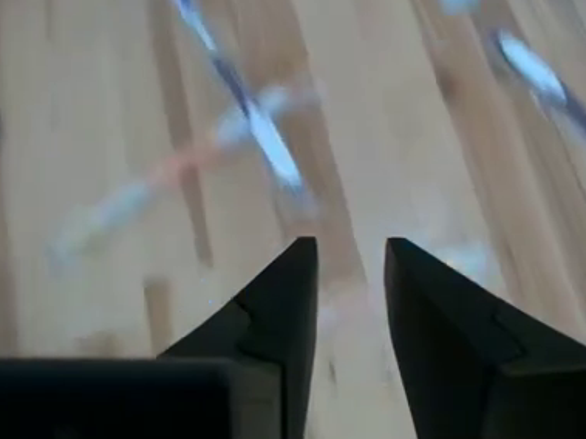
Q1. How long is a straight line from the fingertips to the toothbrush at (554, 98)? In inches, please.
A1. 12.3

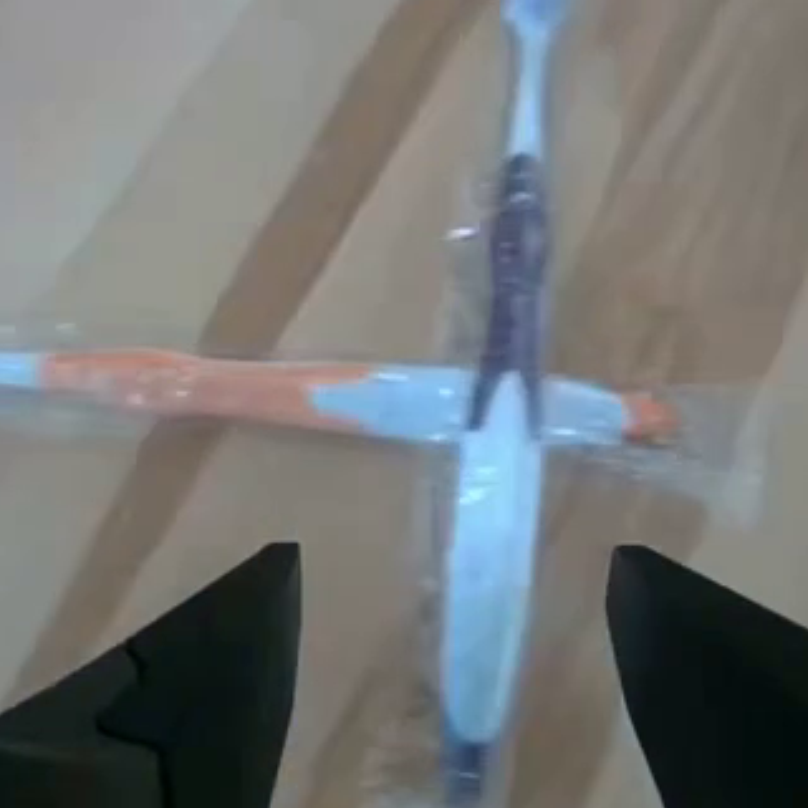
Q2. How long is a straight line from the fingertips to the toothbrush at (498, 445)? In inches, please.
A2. 1.6

